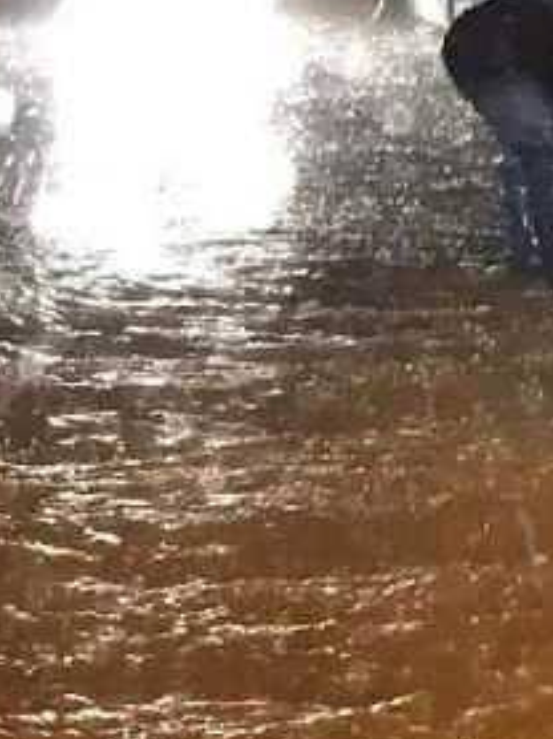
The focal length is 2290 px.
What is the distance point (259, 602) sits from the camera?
565cm

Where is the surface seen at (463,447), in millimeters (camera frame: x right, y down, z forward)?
(580, 242, 7095)

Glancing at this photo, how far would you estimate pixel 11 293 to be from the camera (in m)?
9.79

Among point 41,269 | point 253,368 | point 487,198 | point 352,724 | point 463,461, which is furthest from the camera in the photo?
point 487,198

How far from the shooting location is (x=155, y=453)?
706 centimetres

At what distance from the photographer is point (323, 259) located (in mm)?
10621

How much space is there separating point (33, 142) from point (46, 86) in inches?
171

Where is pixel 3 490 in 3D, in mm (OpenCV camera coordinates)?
(-783, 346, 6654)

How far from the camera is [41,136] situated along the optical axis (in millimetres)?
15531

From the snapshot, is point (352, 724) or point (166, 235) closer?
point (352, 724)

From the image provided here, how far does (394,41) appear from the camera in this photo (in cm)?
2460

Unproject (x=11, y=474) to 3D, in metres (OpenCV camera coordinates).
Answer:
(-0.78, 0.31, 6.84)

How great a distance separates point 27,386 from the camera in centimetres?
802

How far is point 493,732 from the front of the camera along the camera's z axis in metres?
4.79

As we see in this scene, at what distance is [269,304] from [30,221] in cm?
268

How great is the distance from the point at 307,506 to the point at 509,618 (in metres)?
1.07

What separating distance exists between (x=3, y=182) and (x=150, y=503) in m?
7.17

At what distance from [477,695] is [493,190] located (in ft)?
26.5

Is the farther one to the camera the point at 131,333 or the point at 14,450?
the point at 131,333

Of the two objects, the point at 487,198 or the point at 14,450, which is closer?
the point at 14,450

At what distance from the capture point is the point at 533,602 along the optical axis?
5607 mm

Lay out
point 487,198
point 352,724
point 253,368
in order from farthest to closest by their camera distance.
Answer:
point 487,198, point 253,368, point 352,724

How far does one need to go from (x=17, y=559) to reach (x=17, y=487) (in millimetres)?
699
